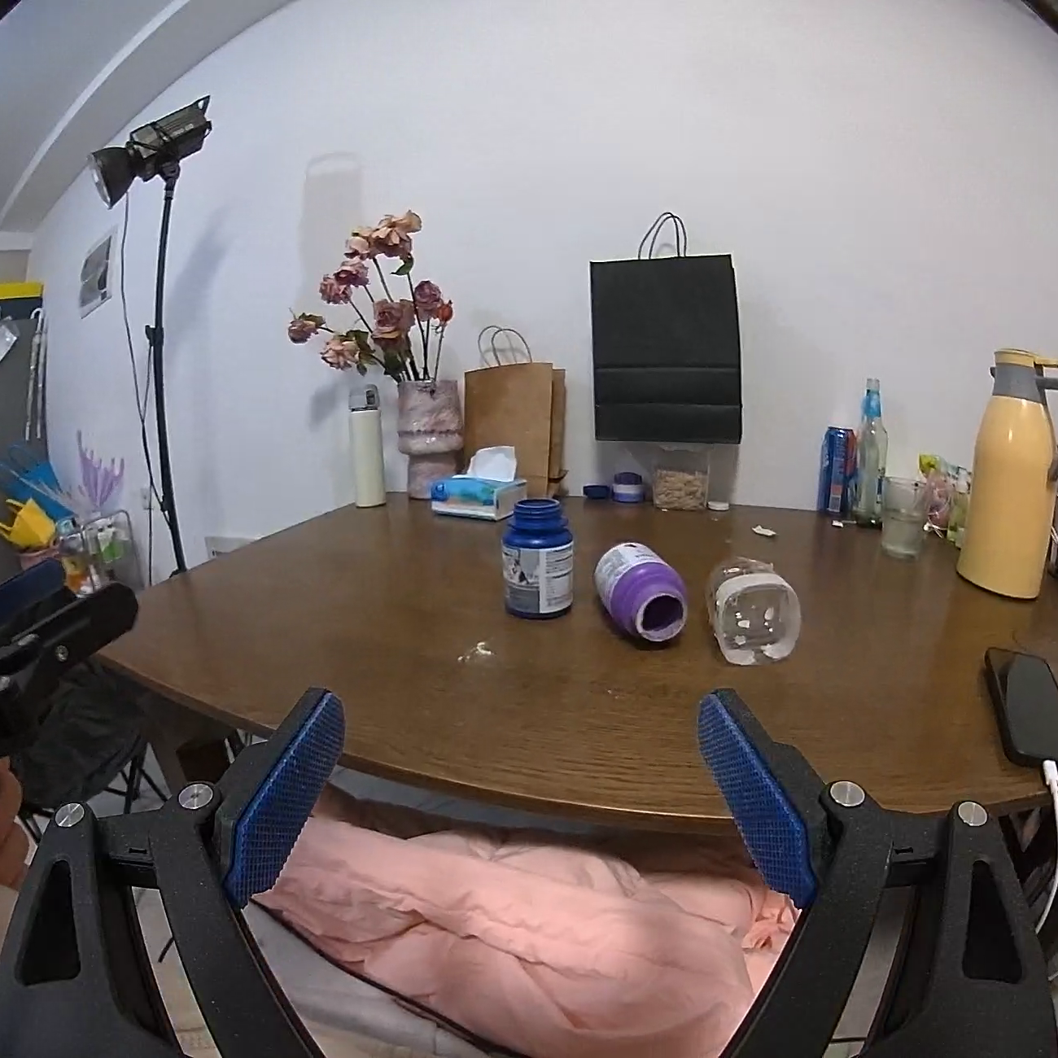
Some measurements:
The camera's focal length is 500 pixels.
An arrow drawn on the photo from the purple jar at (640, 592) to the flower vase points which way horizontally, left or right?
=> Left
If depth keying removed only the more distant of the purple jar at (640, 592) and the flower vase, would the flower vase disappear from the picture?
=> Yes
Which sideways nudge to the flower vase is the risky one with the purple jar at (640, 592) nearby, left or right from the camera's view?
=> Right
